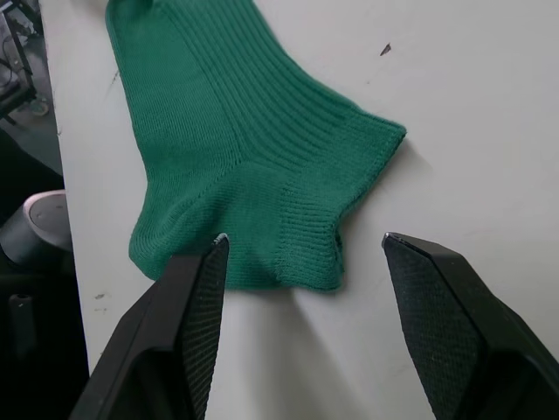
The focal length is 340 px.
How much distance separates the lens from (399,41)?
0.146 metres

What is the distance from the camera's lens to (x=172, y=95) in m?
0.171

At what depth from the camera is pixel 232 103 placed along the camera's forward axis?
154 millimetres

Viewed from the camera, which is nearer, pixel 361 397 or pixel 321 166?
pixel 361 397

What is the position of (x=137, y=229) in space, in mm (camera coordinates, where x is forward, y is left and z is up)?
(141, 58, -9)

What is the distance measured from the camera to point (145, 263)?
134 millimetres

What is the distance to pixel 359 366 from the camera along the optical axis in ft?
0.331

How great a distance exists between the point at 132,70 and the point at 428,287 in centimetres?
18.7

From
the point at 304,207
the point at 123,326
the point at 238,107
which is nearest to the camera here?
the point at 123,326

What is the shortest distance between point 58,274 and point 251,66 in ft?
0.892

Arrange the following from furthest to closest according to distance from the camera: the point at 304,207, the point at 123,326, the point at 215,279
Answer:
the point at 304,207, the point at 215,279, the point at 123,326

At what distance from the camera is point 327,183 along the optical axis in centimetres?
12.2

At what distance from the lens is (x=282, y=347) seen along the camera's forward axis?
0.362 ft

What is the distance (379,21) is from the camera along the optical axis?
155mm

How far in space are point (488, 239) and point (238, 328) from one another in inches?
3.33

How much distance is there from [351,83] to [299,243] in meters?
0.075

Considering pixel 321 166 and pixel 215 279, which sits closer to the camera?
pixel 215 279

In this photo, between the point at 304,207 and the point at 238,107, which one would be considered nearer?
the point at 304,207

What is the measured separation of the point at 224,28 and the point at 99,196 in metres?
0.107

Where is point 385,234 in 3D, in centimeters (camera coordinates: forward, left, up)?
(10.8, -3.4, -0.8)

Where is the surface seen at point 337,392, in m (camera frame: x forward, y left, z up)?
(0.100, -0.018, -0.055)

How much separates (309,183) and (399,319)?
5.4cm

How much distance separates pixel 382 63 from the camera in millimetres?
144
